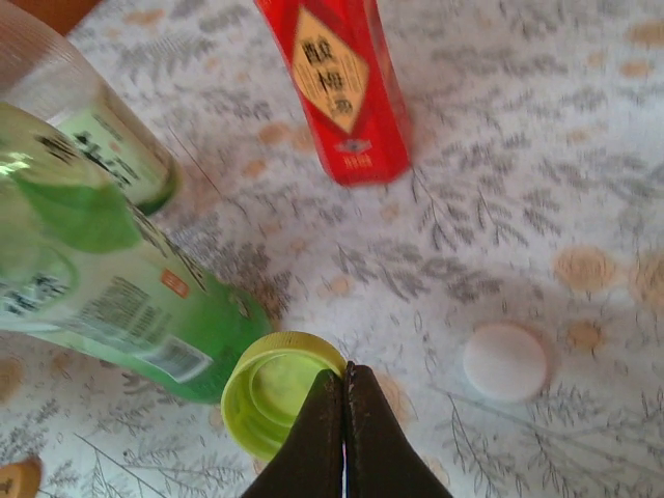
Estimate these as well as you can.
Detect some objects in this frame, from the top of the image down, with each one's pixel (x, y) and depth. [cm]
1. red box: [335, 53]; 19.8 cm
2. clear plastic bottle: [43, 75]; 21.3 cm
3. green plastic bottle: [82, 269]; 12.7 cm
4. white round cap: [504, 362]; 19.8 cm

